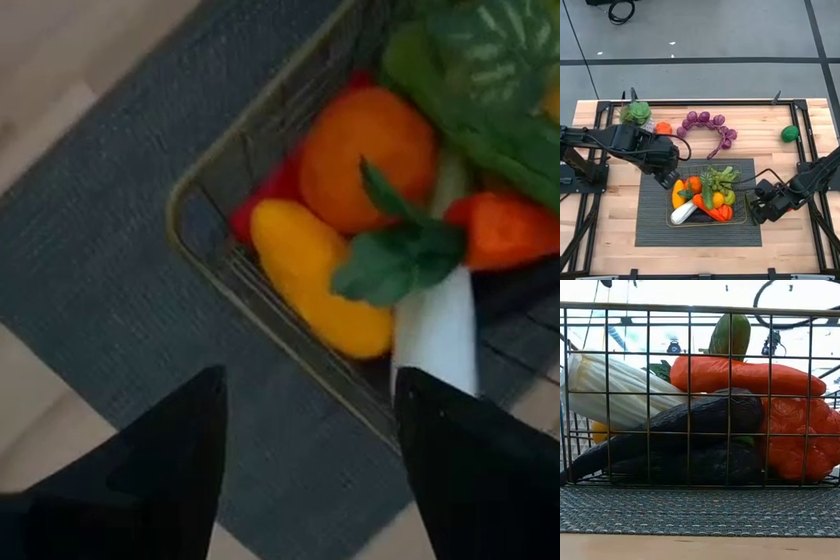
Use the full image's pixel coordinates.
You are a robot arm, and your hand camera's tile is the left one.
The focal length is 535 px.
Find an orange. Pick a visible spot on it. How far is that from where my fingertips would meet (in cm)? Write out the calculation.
Where the fingertips would meet: pixel (316, 394), depth ≈ 11.0 cm
Orange: pixel (384, 147), depth ≈ 26.4 cm
Forward = object depth − fingertip depth = 26.4 − 11.0 = 15.4 cm
Right of the fingertips ≈ 4.8 cm
Down from the fingertips ≈ -9.5 cm
Total distance = √(forward² + right² + down²) = √(15.4² + 4.8² + (-9.5)²) = 18.7 cm
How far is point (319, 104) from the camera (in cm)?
35.2
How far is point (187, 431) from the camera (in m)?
0.074
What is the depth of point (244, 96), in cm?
34.7
